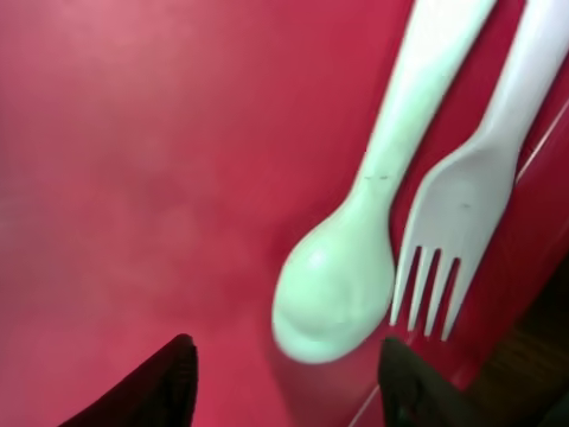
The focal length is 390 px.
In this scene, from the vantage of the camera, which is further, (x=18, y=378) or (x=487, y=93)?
(x=18, y=378)

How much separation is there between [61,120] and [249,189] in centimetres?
6.0

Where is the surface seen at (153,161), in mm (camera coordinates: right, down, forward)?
(-40, -16, 116)

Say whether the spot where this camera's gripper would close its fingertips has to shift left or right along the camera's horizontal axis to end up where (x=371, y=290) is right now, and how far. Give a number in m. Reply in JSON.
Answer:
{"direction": "right", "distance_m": 0.025}

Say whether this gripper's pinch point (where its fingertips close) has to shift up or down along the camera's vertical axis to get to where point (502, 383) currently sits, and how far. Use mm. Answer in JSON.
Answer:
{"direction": "down", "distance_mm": 21}

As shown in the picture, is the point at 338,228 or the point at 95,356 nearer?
the point at 338,228

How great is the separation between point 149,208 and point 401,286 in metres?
0.08

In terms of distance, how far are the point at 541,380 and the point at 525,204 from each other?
61 mm

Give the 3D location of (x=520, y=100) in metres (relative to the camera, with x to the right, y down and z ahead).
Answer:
(0.060, -0.029, 0.096)

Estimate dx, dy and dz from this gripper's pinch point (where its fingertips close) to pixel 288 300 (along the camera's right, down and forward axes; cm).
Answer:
(0.1, -0.9, 1.9)

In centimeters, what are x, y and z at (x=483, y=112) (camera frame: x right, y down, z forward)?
(5.5, -2.8, 10.5)

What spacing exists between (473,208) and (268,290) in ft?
0.21

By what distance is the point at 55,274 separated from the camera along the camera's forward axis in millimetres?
127

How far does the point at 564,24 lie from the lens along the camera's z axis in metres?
0.09

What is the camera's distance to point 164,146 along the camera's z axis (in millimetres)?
115

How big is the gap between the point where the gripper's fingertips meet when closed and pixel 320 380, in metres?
0.04

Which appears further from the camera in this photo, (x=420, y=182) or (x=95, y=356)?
(x=95, y=356)

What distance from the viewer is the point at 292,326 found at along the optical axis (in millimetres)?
116

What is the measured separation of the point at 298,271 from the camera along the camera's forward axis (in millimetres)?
112

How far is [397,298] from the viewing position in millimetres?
115

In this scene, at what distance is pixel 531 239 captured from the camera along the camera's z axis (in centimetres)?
10.9

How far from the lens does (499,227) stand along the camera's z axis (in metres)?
0.11

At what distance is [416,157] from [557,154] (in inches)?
1.48

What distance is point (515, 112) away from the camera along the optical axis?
0.319 feet

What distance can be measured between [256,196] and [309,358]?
53 millimetres
